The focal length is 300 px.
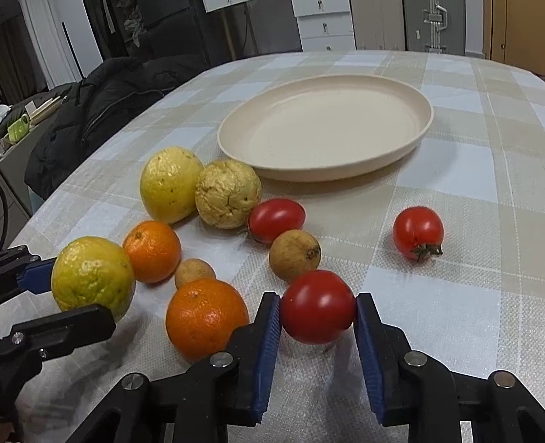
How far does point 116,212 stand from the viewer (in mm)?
274

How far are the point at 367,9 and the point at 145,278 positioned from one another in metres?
1.812

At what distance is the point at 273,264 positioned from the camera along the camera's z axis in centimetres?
15.6

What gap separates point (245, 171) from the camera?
0.619ft

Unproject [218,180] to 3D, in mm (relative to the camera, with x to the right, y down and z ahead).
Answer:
(-34, -25, 182)

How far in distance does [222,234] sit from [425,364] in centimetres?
16.4

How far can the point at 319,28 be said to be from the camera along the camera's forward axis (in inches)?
61.54

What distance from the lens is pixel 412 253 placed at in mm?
144

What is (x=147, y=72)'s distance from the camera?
0.832 m

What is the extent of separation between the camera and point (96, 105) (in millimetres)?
687

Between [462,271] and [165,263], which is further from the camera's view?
[165,263]

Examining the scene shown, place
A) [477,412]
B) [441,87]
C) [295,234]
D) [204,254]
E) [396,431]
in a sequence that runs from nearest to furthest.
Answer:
[477,412]
[396,431]
[295,234]
[204,254]
[441,87]

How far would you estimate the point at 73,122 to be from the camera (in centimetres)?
65.4

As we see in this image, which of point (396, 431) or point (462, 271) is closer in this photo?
point (396, 431)

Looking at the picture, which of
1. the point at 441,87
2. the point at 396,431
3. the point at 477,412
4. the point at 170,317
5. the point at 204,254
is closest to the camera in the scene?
the point at 477,412

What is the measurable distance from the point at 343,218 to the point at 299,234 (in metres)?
0.047

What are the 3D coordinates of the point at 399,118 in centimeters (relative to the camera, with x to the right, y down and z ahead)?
(12.0, -10.1, 25.8)

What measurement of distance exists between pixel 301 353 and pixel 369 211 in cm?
10.3

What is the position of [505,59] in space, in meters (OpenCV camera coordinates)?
(1.641, -1.230, 1.450)

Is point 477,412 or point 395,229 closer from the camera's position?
point 477,412

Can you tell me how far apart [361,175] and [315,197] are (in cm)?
4.1

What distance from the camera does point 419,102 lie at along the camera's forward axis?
0.246 metres

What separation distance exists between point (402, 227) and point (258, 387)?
0.115 meters
